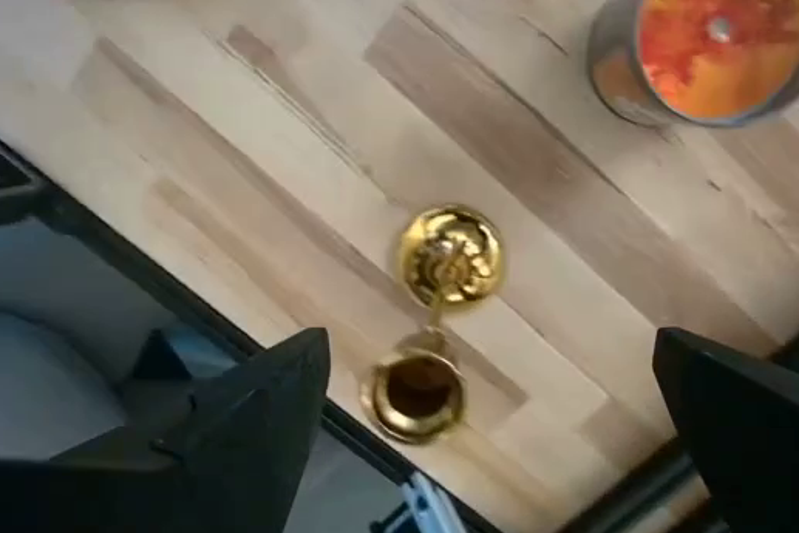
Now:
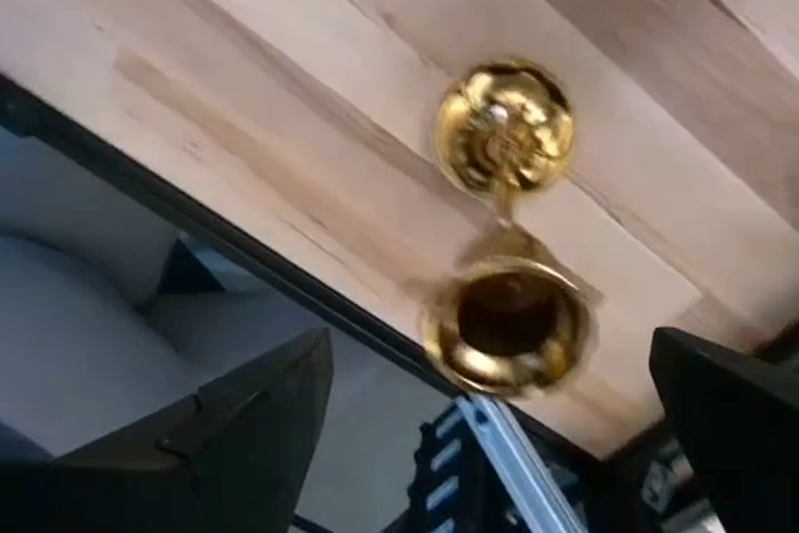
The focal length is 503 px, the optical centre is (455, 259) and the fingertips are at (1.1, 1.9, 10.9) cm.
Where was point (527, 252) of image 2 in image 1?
[436, 349]
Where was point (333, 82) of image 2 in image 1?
[319, 211]
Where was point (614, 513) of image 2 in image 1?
out of view
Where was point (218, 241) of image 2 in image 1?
[202, 325]
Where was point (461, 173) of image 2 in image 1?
[414, 289]
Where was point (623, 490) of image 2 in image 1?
out of view
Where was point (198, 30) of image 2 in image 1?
[221, 165]
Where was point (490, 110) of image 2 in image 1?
[440, 242]
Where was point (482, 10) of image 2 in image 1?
[436, 170]
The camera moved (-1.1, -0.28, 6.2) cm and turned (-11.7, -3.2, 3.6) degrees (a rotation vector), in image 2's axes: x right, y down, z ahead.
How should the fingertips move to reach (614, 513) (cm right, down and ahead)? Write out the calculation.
Match in image 1: out of view, so can't triangulate
Depth ≈ 30.7 cm
Right of the camera ≈ 9.8 cm
Down from the camera ≈ 15.7 cm
From the fingertips = (right, down, depth) - fingertips = (9.8, 15.7, 30.7) - (1.1, 1.9, 10.9) = (8.7, 13.8, 19.8) cm
Between the fingers? no
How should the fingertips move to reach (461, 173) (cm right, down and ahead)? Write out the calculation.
Match in image 1: (414, 289)
Lens distortion: small
Without the rotation = (414, 289) rotated by (11.7, 3.2, -3.6) degrees = (441, 188)
Shift in x = 441 - 461 = -20 px
Pixels from centre = 441 - 455 = -14 px
Depth = (focal length × move right - pixels from centre × move ahead) / shift = (503 × (-1.1) - (-14) × 6.2) / (-20) = (-553.3 - (-86.8)) / (-20) = -466.5 / (-20) = 23.3 cm
Right of the camera = (x - centre x) × depth / focal length = (461 - 455) × 23.3 / 503 = 0.3 cm
Down from the camera = (y - centre y) × depth / focal length = (173 - 259) × 23.3 / 503 = -4.0 cm
From the fingertips = (right, down, depth) - fingertips = (0.3, -4.0, 23.3) - (1.1, 1.9, 10.9) = (-0.8, -5.9, 12.4) cm
Between the fingers? no
